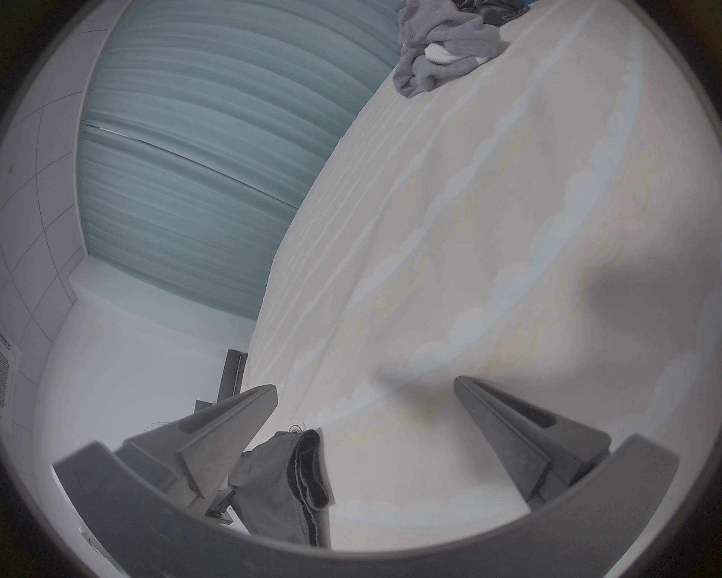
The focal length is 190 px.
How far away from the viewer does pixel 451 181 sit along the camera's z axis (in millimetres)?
121

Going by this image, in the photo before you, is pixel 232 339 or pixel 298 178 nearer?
pixel 298 178

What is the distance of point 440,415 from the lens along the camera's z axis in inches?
3.03

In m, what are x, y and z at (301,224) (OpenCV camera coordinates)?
(-0.219, -0.239, 0.687)

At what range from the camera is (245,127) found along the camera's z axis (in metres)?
0.933

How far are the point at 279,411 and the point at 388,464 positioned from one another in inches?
9.11

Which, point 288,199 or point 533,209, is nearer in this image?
point 533,209

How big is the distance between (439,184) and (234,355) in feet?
8.314

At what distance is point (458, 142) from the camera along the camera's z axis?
0.125 meters

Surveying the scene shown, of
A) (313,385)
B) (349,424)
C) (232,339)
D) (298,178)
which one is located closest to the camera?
(349,424)

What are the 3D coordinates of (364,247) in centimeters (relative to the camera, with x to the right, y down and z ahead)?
(0.4, -4.3, 19.7)

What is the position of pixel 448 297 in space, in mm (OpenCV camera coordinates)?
(46, 4, 97)

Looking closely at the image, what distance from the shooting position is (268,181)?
1230 millimetres

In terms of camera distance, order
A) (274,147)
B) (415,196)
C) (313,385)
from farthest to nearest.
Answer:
1. (274,147)
2. (313,385)
3. (415,196)

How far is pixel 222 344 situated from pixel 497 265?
2.551 meters

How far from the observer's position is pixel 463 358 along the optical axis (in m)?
0.080

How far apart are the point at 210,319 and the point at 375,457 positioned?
2.607 m

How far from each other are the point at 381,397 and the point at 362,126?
0.713m

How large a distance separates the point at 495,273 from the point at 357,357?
108 millimetres

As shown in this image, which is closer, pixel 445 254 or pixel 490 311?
pixel 490 311

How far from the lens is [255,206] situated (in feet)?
4.416

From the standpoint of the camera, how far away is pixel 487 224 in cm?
8.9

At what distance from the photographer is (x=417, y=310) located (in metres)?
0.112
